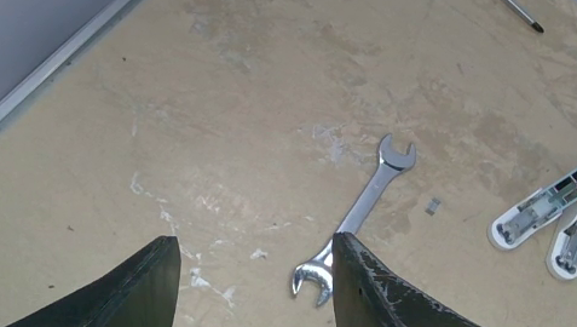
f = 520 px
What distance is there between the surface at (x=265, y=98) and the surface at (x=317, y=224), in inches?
5 in or so.
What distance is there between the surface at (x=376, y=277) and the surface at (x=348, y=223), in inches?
12 in or so.
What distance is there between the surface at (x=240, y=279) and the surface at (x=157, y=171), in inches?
4 in or so.
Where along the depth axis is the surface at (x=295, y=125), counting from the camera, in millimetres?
Estimated at 451 mm.
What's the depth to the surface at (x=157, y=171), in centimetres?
41 cm, roughly.
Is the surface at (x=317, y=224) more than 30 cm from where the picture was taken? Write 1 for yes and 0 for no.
1
